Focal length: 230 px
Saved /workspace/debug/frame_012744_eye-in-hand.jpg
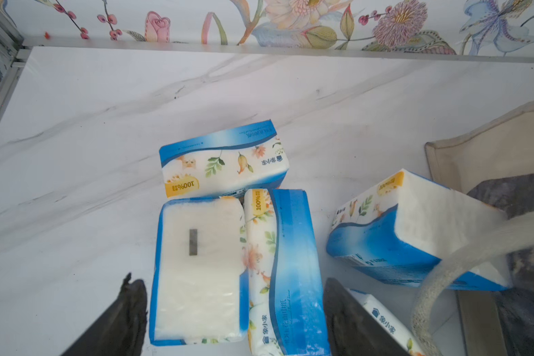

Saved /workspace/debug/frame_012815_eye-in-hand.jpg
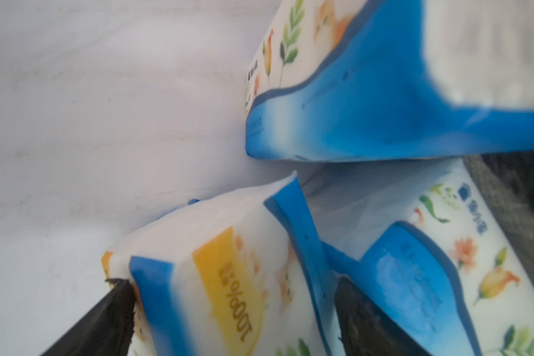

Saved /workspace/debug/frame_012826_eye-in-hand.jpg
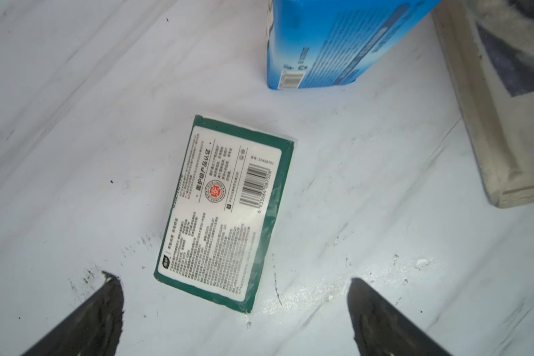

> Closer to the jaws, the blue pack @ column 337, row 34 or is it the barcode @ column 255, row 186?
The barcode
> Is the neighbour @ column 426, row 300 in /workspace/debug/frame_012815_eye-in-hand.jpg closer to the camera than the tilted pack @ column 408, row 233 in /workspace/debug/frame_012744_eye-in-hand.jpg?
Yes
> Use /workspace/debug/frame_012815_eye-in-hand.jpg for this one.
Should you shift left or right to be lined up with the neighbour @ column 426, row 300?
Right
